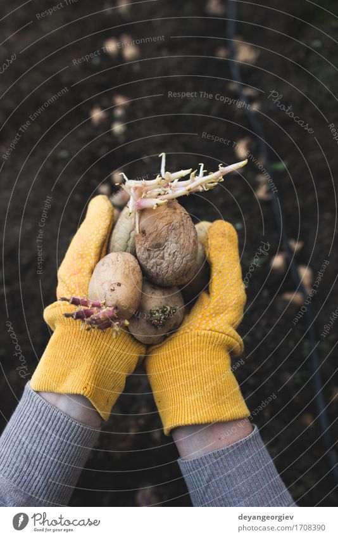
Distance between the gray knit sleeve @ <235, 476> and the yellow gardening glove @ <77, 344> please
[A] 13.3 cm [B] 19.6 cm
B
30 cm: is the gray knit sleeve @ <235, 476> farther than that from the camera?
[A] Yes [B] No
A
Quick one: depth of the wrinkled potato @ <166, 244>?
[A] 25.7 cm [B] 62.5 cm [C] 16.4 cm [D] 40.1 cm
B
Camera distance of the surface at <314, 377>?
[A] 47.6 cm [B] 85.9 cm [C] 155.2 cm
B
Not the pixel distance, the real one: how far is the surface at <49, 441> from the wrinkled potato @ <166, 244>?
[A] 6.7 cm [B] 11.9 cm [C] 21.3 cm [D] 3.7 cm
C
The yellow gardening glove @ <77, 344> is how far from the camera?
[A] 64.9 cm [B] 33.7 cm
A
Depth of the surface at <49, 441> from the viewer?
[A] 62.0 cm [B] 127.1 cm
A
